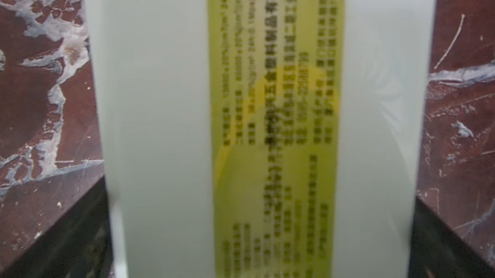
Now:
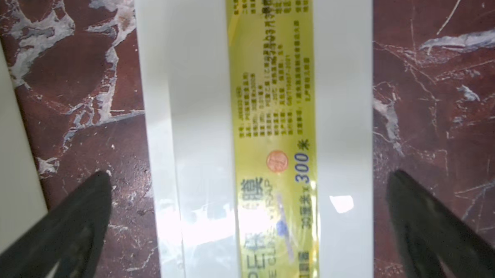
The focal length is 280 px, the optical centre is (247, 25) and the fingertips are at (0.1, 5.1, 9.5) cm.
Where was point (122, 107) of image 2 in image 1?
[71, 157]
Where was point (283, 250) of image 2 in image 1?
out of view
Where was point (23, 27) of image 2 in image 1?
out of view
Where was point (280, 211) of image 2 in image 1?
out of view
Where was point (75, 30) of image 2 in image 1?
[6, 63]
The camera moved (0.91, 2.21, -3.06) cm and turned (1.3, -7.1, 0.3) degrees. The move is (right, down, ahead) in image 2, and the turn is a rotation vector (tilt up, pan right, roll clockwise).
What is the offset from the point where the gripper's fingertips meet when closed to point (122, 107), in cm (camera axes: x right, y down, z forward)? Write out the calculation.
Match in image 1: (71, 157)
Lens distortion: small
Without the rotation = (71, 157) rotated by (-1.3, 7.1, -0.3) degrees = (115, 157)
Disparity in y = 157 − 107 = 50 px
Pixels from centre = 157 − 25 = 132 px
Depth = (focal length × move down − pixels from centre × move ahead) ÷ disparity = (280 × 2.21 − 132 × (-3.06)) ÷ 50 = (618.8 − (-403.92)) ÷ 50 = 1022.72 ÷ 50 = 20.5 cm
Right of the camera ≈ -9.1 cm
Down from the camera ≈ 5.6 cm
Offset = (right, down, depth) − fingertips = (-9.1, 5.6, 20.5) − (0.1, 5.1, 9.5) = (-9.2, 0.5, 11.0) cm
Would the fingertips close on that exact spot? no
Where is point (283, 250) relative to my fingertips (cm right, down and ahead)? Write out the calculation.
Match in image 1: out of view, so can't triangulate
Depth by eye ≈ 10.8 cm
Right of the camera ≈ 1.4 cm
Down from the camera ≈ 8.1 cm
Offset = (right, down, depth) − fingertips = (1.4, 8.1, 10.8) − (0.1, 5.1, 9.5) = (1.3, 3.0, 1.3) cm
Would the fingertips close on that exact spot? no
